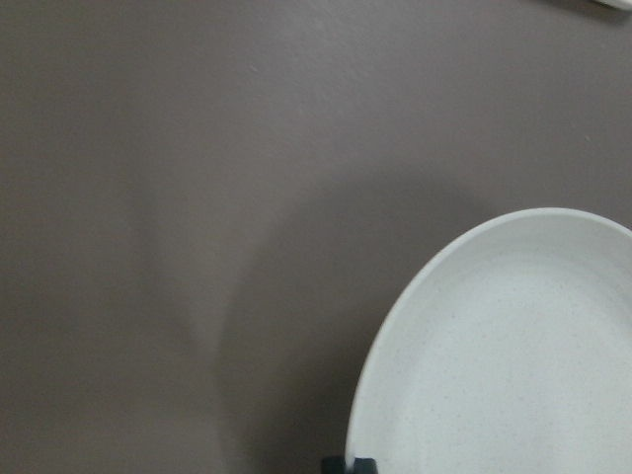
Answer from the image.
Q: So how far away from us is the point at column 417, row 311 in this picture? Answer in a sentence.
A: The point at column 417, row 311 sits about 18.9 cm away.
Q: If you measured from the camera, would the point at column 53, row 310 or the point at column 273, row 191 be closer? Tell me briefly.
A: Closer: the point at column 53, row 310
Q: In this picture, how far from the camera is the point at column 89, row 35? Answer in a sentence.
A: The camera is 20.8 cm from the point at column 89, row 35.
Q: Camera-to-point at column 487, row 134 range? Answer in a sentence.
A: I'd say 27.5 cm.
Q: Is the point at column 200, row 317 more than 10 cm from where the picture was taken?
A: Yes.
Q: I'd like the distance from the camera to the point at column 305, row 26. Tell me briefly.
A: Approximately 24.3 cm.
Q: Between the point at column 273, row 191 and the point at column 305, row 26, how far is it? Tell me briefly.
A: Estimated: 9.2 cm.
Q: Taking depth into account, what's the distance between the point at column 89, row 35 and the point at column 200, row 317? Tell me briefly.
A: Roughly 13.8 cm in a straight line.
